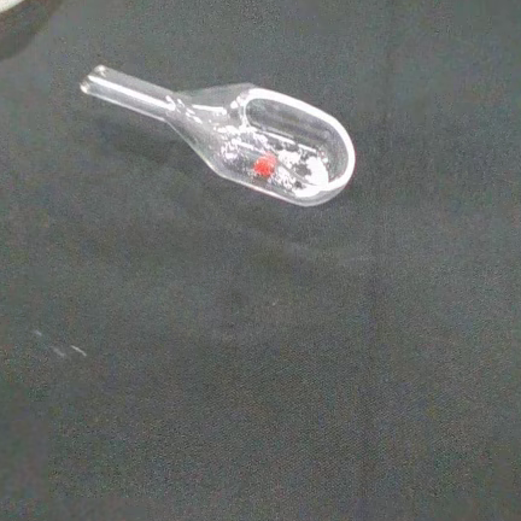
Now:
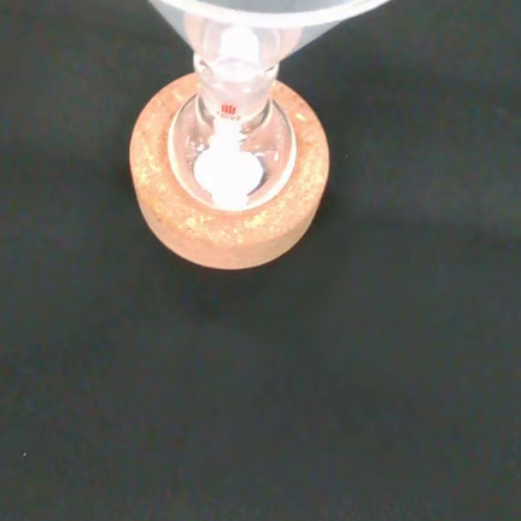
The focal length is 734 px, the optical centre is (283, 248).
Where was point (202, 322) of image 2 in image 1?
out of view
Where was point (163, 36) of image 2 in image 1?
out of view
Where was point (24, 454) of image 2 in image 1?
out of view
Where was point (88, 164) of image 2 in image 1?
out of view
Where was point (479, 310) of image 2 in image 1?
out of view
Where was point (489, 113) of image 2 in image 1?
[23, 336]
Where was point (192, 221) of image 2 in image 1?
out of view
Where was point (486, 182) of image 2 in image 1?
out of view
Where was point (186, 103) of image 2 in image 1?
out of view
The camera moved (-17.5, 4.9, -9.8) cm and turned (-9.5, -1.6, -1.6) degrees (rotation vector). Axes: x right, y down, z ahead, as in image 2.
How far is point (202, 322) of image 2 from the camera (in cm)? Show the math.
Same point in image 1: out of view, so can't triangulate
Estimated depth ≈ 29.6 cm
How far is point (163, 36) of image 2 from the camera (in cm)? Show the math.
Same point in image 1: out of view, so can't triangulate
Estimated depth ≈ 33.7 cm
